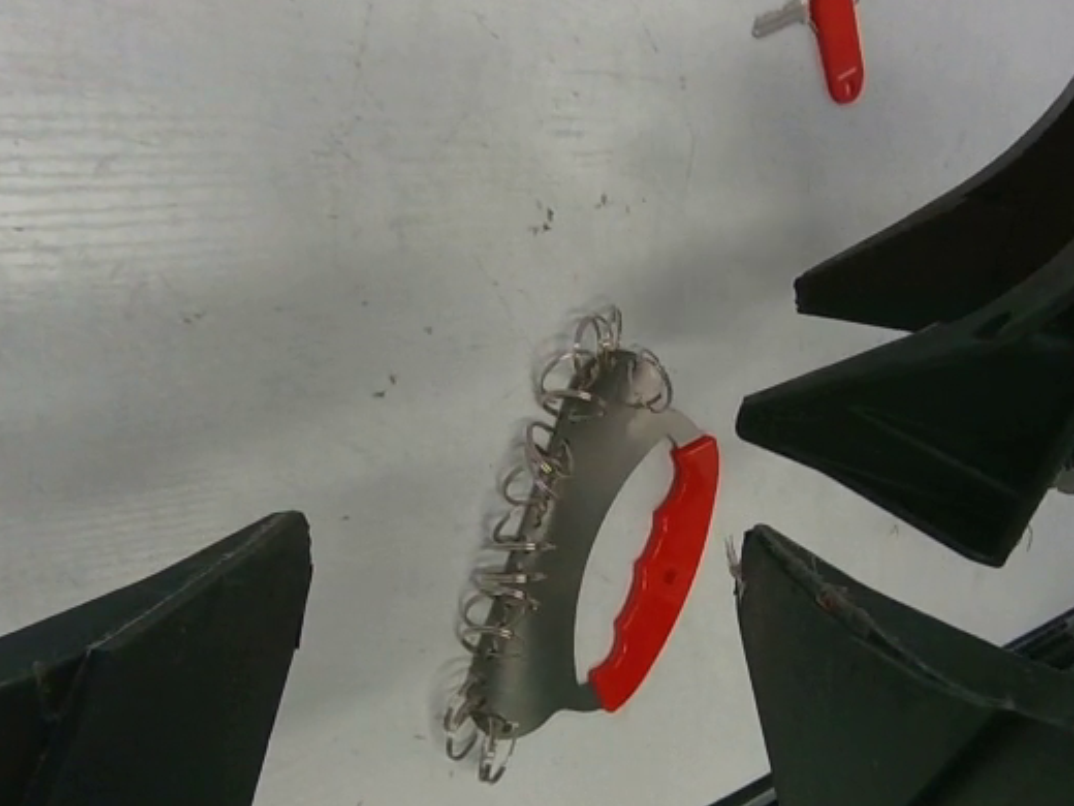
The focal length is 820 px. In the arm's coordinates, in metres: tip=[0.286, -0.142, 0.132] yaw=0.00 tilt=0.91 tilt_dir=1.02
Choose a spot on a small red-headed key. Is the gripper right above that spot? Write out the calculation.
Small red-headed key: at (825, 1)
Going straight down, the gripper lands at: (316, 449)
Gap right in the picture ≈ 0.211 m
Gap up in the picture ≈ 0.170 m
Picture right, in the arm's axes = (cos(yaw), sin(yaw)) = (cos(0.00), sin(0.00)) = (1.000, 0.000)
Picture up, in the arm's axes = (-sin(yaw), cos(yaw)) = (0.000, 1.000)
Move = gap right × picture right + gap up × picture up = 0.211 × (1.000, 0.000) + 0.170 × (0.000, 1.000) = (0.211, 0.170) m
New position = tip + move = (0.286, -0.142) + (0.211, 0.170) = (0.497, 0.028) m
Length of the move = √(0.211² + 0.170²) = 0.271 m
Lined up (within 0.02 m)? 0.271 ≥ 0.02, so no
